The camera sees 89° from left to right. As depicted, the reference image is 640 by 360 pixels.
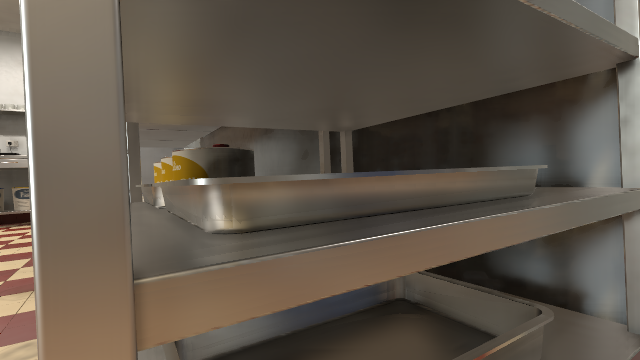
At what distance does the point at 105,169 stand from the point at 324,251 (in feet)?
0.356

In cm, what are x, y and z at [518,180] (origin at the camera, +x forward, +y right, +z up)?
(40.5, 24.6, -0.1)

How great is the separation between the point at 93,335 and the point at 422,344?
0.473m

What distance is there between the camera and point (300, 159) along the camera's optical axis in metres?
1.468

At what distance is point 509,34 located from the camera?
1.220 ft

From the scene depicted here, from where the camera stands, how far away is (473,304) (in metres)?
0.530

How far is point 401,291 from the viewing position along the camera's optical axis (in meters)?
0.660

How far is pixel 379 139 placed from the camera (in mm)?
1031

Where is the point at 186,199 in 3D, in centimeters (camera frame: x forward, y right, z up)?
(27.0, -11.1, -1.6)

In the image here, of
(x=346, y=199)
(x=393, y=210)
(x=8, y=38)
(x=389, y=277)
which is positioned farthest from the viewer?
(x=8, y=38)

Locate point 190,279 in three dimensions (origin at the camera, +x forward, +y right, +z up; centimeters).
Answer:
(14.1, -5.6, -4.3)

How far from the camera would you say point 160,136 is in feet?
6.734

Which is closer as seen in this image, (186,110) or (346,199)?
(346,199)

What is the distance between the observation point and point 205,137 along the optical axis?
9.592 ft

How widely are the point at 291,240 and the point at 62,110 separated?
12.6 cm

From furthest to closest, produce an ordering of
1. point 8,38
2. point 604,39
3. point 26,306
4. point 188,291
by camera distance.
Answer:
point 8,38 → point 26,306 → point 604,39 → point 188,291

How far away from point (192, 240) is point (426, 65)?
40.0 centimetres

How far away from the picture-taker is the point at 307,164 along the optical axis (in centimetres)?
141.7

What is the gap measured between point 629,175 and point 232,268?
2.005 feet

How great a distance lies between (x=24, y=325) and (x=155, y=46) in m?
1.230

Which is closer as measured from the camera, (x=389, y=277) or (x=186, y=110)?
(x=389, y=277)

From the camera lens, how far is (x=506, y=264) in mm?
711

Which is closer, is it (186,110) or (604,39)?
(604,39)
